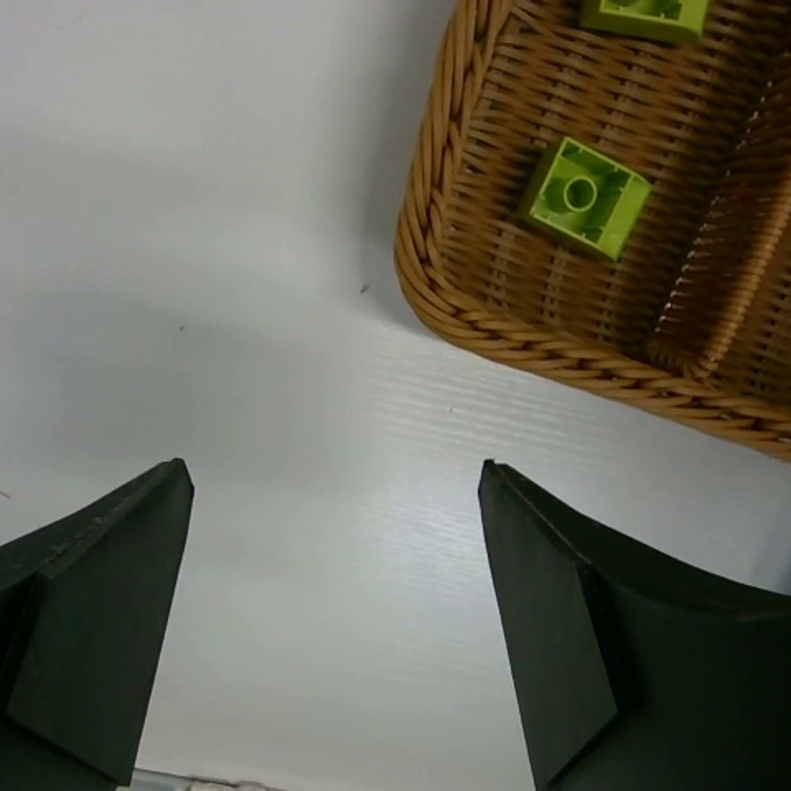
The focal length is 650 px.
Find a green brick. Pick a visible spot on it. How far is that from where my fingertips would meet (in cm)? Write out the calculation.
Where the fingertips would meet: at (332, 476), depth ≈ 14.9 cm
Green brick: at (580, 196), depth ≈ 25.2 cm
Ahead = object depth - fingertip depth = 25.2 - 14.9 = 10.3 cm
Right of the fingertips ≈ 9.3 cm
Down from the fingertips ≈ -9.7 cm
Distance = √(ahead² + right² + down²) = √(10.3² + 9.3² + (-9.7)²) = 16.9 cm
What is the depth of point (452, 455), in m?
0.300
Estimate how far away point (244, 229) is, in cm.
27.3
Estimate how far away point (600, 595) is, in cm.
8.0
